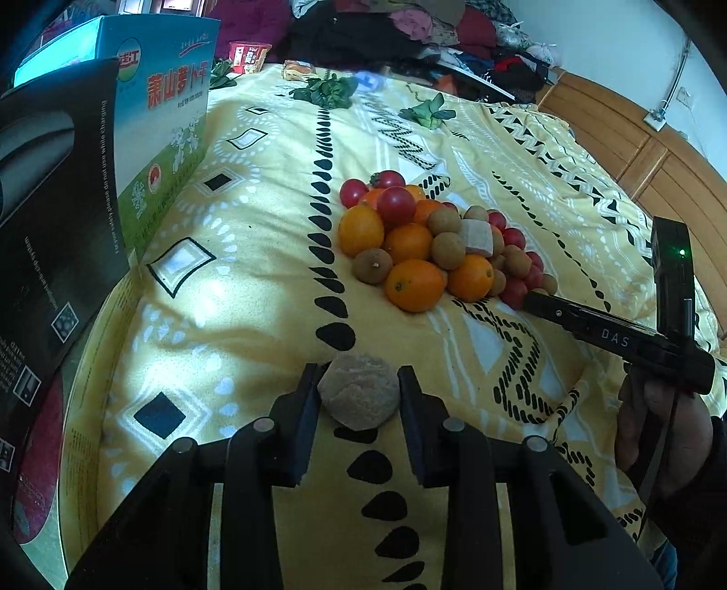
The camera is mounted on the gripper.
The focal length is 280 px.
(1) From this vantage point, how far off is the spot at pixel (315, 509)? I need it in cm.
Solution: 8.2
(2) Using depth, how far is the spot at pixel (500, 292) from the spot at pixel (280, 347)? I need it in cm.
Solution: 18.0
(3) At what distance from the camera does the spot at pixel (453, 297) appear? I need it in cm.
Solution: 19.8
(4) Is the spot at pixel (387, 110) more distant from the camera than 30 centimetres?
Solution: yep
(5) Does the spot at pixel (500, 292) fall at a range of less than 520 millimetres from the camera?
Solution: yep
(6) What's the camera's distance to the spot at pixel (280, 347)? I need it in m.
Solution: 0.117
